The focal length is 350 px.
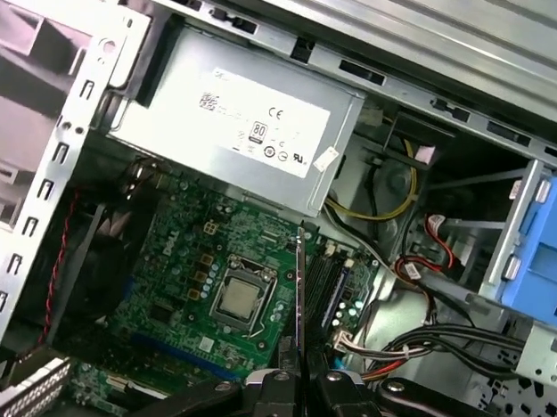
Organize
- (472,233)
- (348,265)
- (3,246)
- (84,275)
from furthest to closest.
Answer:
(3,246), (348,265), (472,233), (84,275)

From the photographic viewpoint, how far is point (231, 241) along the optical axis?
350 millimetres

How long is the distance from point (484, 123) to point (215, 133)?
156mm

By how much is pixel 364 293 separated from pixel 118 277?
22.7 cm

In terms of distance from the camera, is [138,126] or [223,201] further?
[223,201]

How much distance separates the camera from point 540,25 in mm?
184

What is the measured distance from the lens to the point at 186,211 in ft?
1.149

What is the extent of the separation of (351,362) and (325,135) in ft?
0.763

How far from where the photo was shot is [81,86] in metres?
0.196

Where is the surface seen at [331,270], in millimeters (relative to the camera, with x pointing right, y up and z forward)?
(51, -61, 344)

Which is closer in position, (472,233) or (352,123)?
(352,123)

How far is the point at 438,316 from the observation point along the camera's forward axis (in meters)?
0.307

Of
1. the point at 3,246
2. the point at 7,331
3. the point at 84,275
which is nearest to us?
the point at 7,331

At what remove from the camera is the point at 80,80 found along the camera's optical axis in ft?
0.643

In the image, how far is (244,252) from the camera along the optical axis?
35.0 centimetres

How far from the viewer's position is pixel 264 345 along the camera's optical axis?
348 mm

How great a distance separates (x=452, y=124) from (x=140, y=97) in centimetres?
18.1

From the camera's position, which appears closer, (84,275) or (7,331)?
(7,331)

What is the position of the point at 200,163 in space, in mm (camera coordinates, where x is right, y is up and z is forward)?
(-46, 27, 209)

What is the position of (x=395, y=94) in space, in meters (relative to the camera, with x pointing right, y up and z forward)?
(0.067, 0.065, 0.201)

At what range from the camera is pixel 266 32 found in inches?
7.90

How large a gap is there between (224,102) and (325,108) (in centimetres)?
6.0

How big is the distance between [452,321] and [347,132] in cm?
19.9
